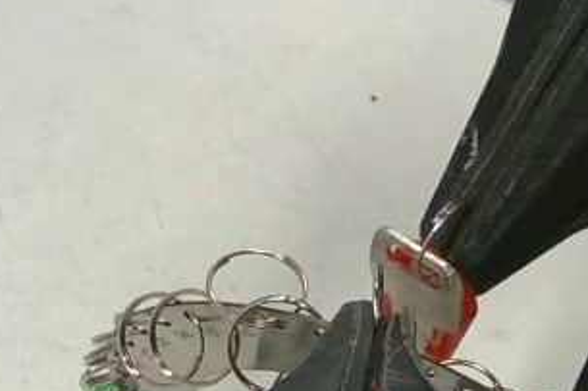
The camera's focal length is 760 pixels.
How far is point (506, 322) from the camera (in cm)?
51.3
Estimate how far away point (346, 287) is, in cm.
50.3
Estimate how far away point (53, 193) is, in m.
0.50
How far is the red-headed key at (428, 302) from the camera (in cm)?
16.1
